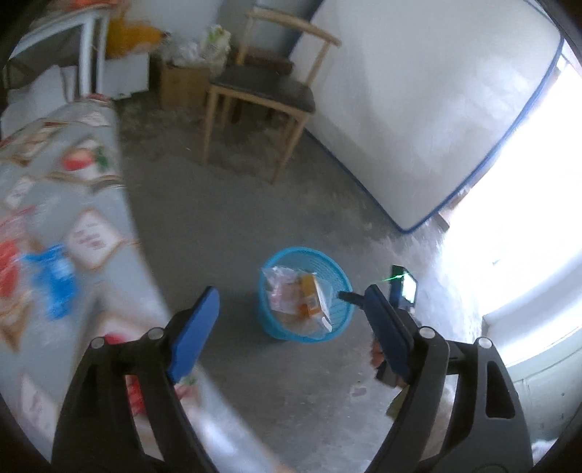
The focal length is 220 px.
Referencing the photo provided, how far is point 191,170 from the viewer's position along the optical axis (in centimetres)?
88.5

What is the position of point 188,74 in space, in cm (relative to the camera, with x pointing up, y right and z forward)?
(92.2, -60.8, 96.2)

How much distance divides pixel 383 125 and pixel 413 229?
605 millimetres

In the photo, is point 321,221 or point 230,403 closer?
point 230,403

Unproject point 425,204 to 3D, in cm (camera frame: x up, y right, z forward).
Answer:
(14.5, 71.2, 104.4)

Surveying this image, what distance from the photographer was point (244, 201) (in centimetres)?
89.7

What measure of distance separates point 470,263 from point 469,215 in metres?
0.707

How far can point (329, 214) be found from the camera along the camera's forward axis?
3.424 feet

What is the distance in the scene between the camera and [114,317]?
135mm

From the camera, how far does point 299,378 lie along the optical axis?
0.576 metres

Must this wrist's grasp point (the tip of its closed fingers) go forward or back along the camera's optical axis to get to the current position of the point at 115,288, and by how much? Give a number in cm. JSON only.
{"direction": "forward", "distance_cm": 2.2}

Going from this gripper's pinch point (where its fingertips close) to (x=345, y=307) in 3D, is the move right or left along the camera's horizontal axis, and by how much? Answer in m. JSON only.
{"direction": "right", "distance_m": 0.138}

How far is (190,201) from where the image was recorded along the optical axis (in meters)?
0.798

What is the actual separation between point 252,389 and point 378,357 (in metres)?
0.396

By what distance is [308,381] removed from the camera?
57.9 cm

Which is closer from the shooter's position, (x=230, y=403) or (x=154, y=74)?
(x=230, y=403)

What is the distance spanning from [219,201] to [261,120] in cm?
78.7

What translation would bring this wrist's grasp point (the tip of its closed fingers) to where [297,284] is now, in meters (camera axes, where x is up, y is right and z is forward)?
(-0.089, 0.011, 0.385)

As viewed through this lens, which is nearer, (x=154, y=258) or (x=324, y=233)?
(x=154, y=258)

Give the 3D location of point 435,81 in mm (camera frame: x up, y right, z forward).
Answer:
(753, 718, 754)

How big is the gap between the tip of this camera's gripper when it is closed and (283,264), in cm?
44.2

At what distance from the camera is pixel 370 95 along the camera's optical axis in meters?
1.033

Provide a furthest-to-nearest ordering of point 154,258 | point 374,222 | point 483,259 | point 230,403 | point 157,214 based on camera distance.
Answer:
point 483,259, point 374,222, point 157,214, point 154,258, point 230,403

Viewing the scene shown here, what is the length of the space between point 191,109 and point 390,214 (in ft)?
4.565

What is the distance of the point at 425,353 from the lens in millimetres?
63

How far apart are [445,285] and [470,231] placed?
1161 millimetres

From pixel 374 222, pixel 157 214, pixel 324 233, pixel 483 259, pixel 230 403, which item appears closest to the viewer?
pixel 230 403
